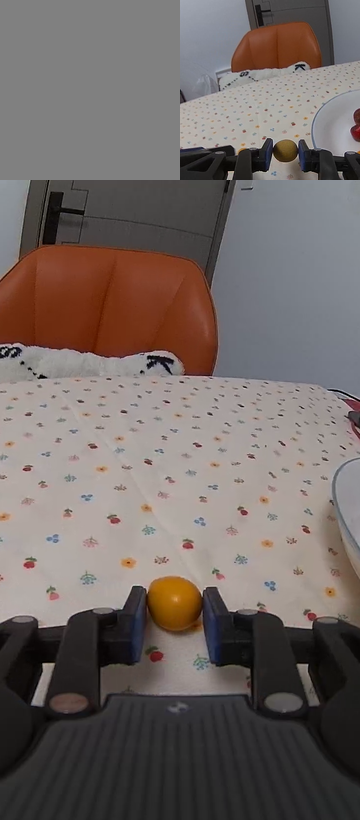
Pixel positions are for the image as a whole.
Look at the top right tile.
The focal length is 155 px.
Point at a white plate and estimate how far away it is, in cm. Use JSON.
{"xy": [333, 117], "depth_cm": 22.5}
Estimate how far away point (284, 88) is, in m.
0.398
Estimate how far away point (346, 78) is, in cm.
38.3
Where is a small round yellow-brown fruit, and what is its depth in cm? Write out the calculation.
Pixel: (285, 150)
Edges: (285, 139), (285, 162)
Size in the image = 162 - 139 = 23 px
Physical size ≈ 2.0 cm
Distance from the camera = focal length · physical size / size in the image = 155 · 2.0 / 23 = 13.5 cm
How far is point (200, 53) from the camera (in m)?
1.435
